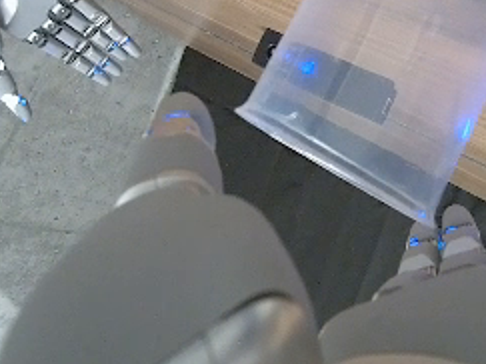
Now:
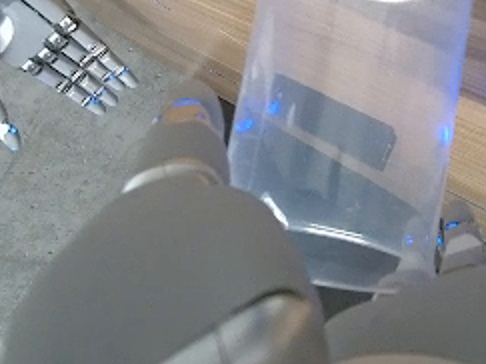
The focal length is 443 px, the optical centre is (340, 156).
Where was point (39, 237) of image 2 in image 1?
[44, 203]
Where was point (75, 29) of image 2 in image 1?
out of view
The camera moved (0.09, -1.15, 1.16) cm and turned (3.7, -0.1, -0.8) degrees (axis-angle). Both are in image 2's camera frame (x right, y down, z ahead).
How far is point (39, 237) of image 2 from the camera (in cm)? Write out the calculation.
Same point in image 1: (44, 203)
Lens distortion: small, but non-square pixels can throw off triangulation
Depth ≈ 97.3 cm
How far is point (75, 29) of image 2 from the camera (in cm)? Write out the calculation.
Same point in image 1: out of view, so can't triangulate
Depth ≈ 50.0 cm
